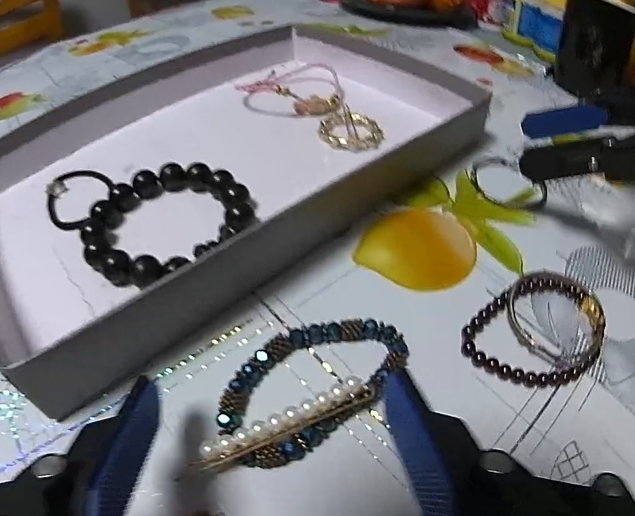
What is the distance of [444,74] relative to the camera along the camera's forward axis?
26.5cm

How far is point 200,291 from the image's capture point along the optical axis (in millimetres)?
145

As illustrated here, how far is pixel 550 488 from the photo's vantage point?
0.07m

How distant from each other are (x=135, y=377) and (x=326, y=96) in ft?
0.81

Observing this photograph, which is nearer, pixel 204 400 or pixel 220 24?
pixel 204 400

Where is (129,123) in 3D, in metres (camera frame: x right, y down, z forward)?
(-0.135, -0.100, 0.277)

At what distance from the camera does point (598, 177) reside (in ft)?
0.83

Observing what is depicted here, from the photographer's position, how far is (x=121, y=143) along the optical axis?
0.26 metres

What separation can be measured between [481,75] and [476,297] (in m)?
0.29

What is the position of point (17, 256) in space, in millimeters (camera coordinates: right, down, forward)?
(-159, -2, 184)

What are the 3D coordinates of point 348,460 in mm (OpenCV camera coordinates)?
(11, 65, 126)

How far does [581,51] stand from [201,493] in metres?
0.47

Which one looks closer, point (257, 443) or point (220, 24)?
point (257, 443)

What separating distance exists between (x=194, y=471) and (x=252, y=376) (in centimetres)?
4.1

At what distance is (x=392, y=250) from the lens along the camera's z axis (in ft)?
0.64

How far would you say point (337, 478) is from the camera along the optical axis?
0.12 metres

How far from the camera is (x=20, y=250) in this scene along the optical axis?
186mm

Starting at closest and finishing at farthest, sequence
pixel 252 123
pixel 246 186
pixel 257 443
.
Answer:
1. pixel 257 443
2. pixel 246 186
3. pixel 252 123

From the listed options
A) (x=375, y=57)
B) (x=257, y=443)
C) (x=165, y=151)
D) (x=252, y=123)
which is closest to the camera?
(x=257, y=443)

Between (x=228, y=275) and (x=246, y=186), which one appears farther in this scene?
(x=246, y=186)

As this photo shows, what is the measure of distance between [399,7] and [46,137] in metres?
0.44

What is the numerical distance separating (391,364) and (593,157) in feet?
0.44

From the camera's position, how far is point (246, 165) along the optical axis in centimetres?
23.8
